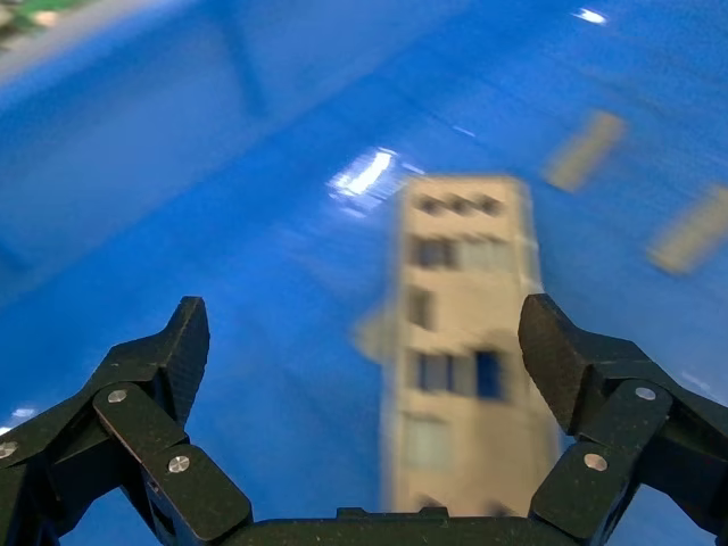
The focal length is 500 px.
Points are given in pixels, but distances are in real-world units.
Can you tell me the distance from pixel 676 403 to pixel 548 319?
38 mm

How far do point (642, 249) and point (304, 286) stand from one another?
0.124 m

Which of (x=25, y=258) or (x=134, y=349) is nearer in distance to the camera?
(x=134, y=349)

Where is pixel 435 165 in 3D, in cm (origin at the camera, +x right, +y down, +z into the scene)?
(3.0, -4.5, 21.3)

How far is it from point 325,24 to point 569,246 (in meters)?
0.136

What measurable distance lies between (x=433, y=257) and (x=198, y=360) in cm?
8.8

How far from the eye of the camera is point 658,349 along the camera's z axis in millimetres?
166

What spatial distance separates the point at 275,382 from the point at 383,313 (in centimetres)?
4.5

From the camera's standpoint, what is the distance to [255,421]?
0.533 feet

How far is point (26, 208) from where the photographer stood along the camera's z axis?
17.4 cm

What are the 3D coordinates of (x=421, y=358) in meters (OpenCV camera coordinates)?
(0.018, 0.027, 0.158)

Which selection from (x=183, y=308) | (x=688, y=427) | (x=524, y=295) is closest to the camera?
(x=688, y=427)

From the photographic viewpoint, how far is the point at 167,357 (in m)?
0.116

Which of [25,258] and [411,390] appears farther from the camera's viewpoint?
[25,258]

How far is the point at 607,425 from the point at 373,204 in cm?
13.0

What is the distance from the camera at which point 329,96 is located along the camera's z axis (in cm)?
23.8

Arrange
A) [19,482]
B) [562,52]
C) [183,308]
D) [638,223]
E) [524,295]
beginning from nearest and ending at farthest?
[19,482], [183,308], [524,295], [638,223], [562,52]

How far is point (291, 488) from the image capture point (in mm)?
151

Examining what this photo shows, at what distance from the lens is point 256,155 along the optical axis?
0.734 feet

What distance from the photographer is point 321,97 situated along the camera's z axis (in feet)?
0.771

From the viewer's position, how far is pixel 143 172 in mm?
198

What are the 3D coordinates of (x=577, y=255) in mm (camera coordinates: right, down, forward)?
(77, -6, 186)
